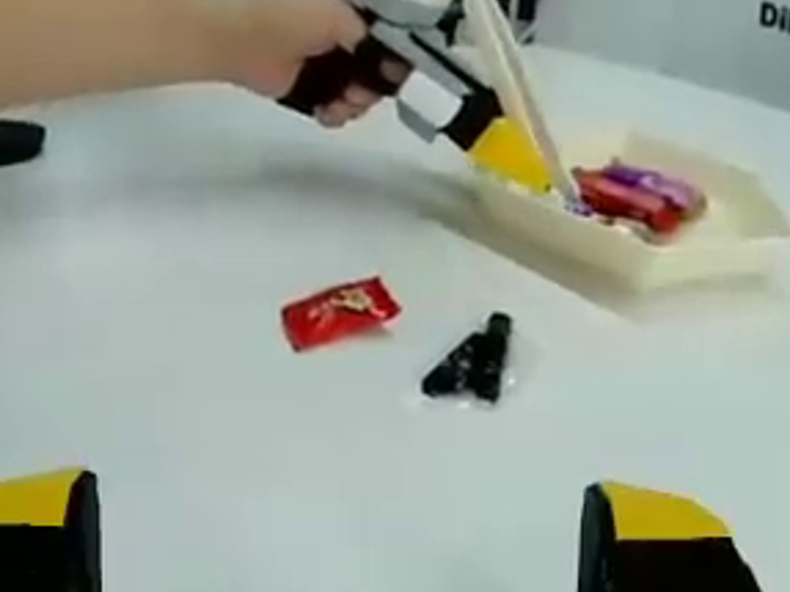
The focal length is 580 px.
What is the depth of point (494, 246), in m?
0.309
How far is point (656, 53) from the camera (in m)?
2.154
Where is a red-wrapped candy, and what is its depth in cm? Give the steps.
Location: (353, 307)
Endpoints: (284, 329), (389, 296)
Span in pixels = √((389 − 284)² + (329 − 296)²) = 110 px
Real span ≈ 4.6 cm
Depth = focal length × real span / span in pixels = 580 × 4.6 / 110 = 24.3 cm
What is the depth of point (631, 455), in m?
0.168
